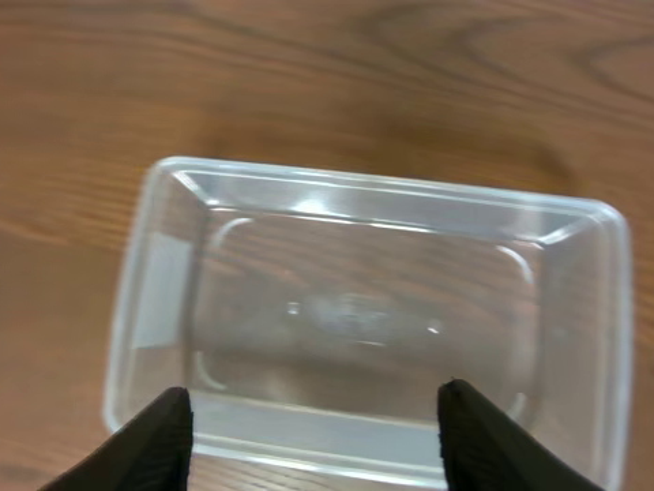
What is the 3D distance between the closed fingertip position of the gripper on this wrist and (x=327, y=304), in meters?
0.284

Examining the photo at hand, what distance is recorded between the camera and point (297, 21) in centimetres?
42.1

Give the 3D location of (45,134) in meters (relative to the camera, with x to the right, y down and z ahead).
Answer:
(-0.266, -0.105, 0.418)

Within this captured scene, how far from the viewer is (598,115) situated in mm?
392

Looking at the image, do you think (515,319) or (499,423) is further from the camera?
(515,319)

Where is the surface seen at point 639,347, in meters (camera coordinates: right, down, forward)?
(0.259, 0.084, 0.360)

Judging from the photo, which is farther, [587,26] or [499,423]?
[587,26]

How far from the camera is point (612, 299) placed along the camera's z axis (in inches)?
10.92

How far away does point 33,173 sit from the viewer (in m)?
0.413

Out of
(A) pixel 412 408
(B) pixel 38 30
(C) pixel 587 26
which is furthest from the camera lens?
(B) pixel 38 30

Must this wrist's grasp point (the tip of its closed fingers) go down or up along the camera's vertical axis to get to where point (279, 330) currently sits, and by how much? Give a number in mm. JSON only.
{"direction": "down", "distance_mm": 39}

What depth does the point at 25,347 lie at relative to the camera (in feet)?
1.275

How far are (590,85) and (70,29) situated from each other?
0.497 metres

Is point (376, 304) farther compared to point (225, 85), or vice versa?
point (225, 85)

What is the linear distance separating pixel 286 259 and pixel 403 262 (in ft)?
0.333

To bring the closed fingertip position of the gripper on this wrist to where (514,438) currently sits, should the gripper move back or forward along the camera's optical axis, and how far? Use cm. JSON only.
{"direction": "back", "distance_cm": 2.7}

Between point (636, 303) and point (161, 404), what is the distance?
16.02 inches

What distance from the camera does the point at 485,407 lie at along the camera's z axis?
0.079 meters

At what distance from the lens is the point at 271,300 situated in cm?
38.2

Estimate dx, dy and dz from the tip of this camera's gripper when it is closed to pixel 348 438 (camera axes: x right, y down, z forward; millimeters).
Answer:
(17, 125, 268)

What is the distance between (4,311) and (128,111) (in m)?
0.213

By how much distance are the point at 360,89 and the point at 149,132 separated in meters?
0.200

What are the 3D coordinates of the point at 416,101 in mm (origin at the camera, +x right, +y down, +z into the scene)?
(81, -131, 403)

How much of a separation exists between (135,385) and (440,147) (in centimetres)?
30.9

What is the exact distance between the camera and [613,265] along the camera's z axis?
27.8 centimetres

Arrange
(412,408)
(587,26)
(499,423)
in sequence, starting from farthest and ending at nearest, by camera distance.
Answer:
(587,26) > (412,408) > (499,423)

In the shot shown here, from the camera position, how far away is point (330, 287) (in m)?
0.381
